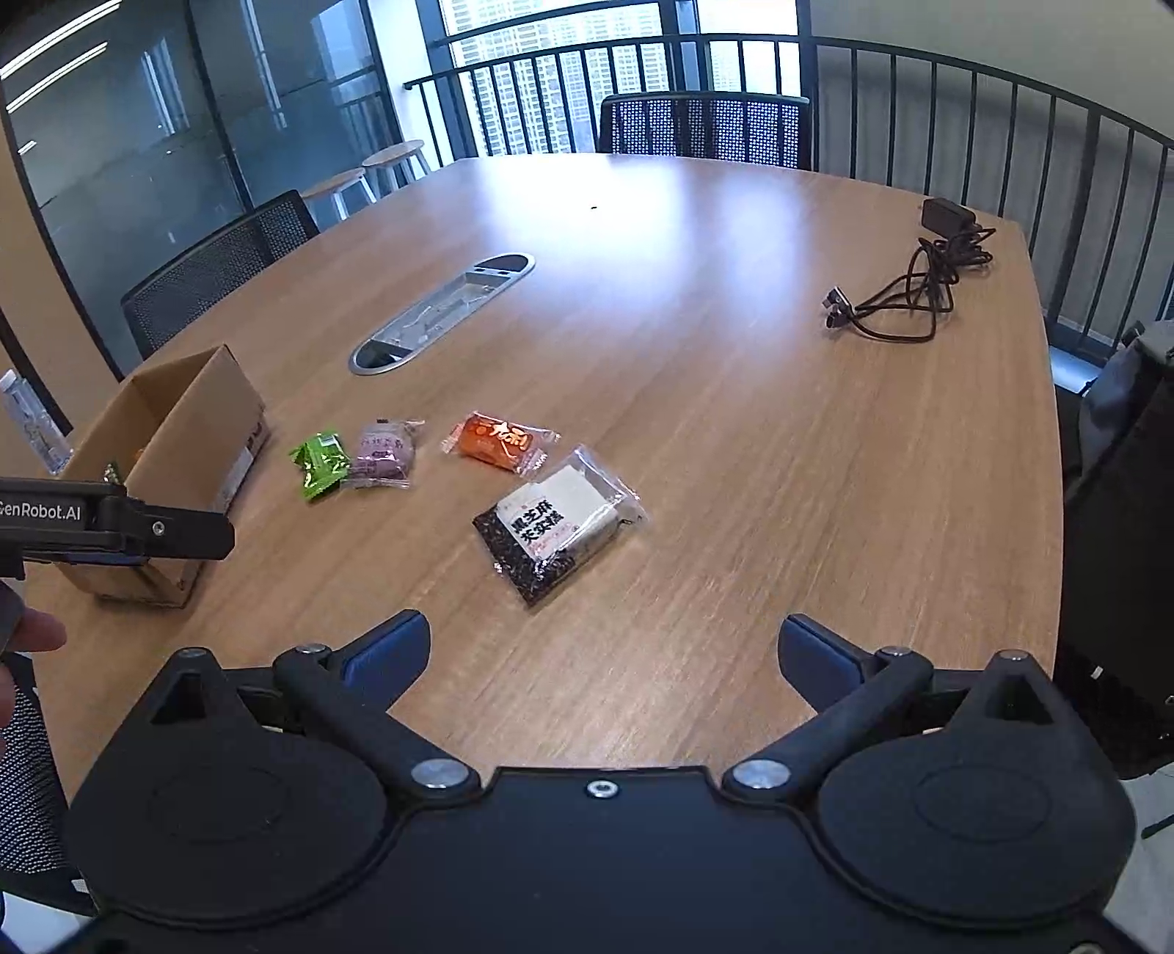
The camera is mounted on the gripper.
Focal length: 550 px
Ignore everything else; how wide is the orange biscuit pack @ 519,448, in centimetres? 3.0 cm.
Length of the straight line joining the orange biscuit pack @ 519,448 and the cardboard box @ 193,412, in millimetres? 267 mm.
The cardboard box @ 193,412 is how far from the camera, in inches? 13.3 in.
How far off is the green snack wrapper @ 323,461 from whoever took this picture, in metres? 0.378 m.
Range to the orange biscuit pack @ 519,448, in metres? 0.360 m.
